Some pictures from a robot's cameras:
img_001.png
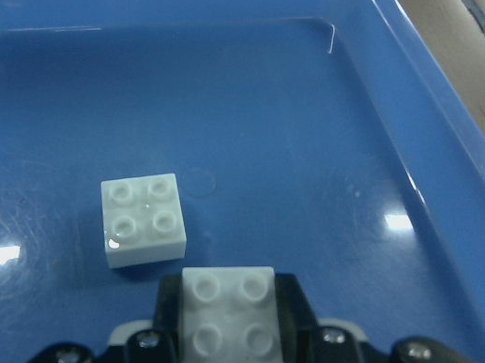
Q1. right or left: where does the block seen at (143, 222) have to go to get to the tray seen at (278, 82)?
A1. Right.

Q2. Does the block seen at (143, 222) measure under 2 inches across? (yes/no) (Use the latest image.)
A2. Yes.

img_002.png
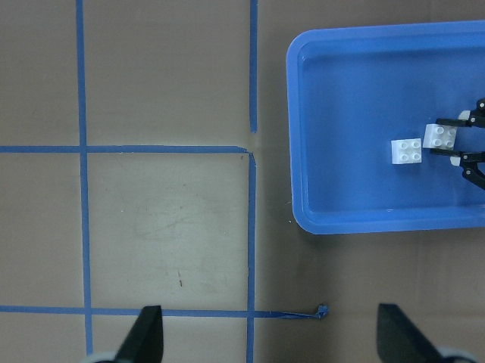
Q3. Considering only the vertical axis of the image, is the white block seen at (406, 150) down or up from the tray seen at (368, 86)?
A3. Down.

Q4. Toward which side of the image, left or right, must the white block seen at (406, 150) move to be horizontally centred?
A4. Left.

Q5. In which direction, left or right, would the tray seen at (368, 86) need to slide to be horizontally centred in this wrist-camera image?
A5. Left.

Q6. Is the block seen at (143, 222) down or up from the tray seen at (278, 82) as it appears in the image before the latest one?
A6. Down.

